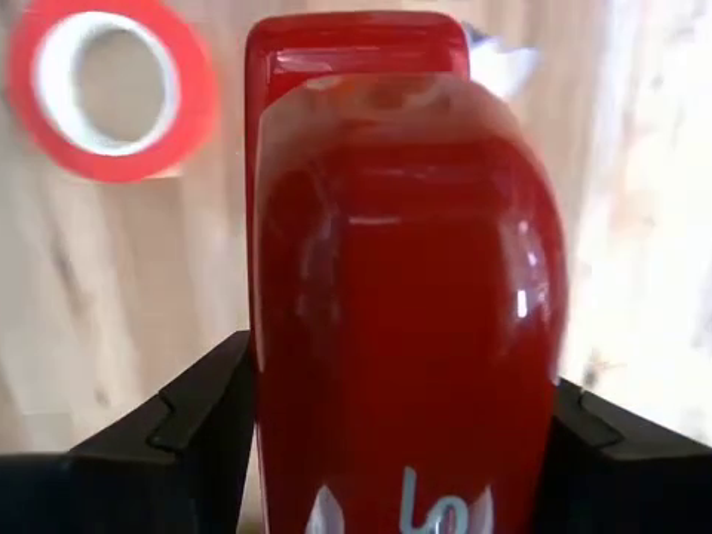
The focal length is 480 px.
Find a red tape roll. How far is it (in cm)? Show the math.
Location: (61, 22)
Opposite edges: (9, 91), (215, 91)
Span in pixels = 215 − 9 = 206 px
Physical span ≈ 6.5 cm
Distance = focal length × physical span / span in pixels = 480 × 6.5 / 206 = 15.1 cm
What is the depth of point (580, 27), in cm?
18.2
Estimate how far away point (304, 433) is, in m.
0.063
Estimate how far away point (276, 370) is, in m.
0.064
